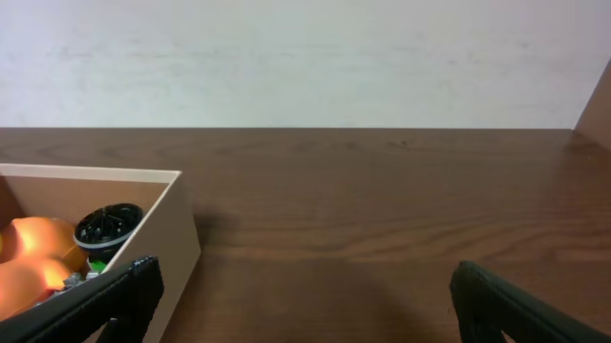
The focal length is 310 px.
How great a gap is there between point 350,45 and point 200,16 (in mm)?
258

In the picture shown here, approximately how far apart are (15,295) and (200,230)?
168 millimetres

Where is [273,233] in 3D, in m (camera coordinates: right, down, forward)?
(-0.033, 0.073, 0.353)

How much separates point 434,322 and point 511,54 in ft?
1.67

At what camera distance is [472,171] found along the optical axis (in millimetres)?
469

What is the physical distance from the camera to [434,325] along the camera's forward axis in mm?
256

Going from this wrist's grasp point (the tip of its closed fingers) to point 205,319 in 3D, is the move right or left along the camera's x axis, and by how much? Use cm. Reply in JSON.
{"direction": "left", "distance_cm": 8.2}

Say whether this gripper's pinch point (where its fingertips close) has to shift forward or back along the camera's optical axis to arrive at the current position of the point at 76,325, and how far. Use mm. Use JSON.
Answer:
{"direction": "back", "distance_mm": 32}

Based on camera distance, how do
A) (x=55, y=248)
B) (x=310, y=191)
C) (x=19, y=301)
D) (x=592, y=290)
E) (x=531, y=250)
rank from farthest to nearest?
(x=310, y=191) → (x=531, y=250) → (x=592, y=290) → (x=55, y=248) → (x=19, y=301)

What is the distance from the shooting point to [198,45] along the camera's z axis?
21.19 inches

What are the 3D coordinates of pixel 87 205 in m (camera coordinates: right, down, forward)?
(-0.210, 0.034, 0.300)

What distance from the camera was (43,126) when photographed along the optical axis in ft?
2.02

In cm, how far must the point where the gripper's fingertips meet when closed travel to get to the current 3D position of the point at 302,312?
19.4

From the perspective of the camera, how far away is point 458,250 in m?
0.33

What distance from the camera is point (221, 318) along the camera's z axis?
263 millimetres

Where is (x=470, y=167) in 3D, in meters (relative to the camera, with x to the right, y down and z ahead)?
(0.261, -0.005, 0.481)

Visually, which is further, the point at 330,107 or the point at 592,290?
the point at 330,107

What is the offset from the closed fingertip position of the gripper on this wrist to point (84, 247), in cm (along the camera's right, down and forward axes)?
(-16.0, 2.2, 13.1)

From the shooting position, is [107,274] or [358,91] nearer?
[107,274]

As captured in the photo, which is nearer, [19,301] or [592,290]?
[19,301]

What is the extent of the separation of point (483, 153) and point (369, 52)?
10.22 inches

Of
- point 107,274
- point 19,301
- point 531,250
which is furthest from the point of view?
point 531,250

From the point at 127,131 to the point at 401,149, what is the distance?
1.688 ft

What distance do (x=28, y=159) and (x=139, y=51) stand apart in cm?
25.5

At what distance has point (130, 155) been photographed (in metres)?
0.52

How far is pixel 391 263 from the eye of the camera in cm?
31.5

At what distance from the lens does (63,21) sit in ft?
1.71
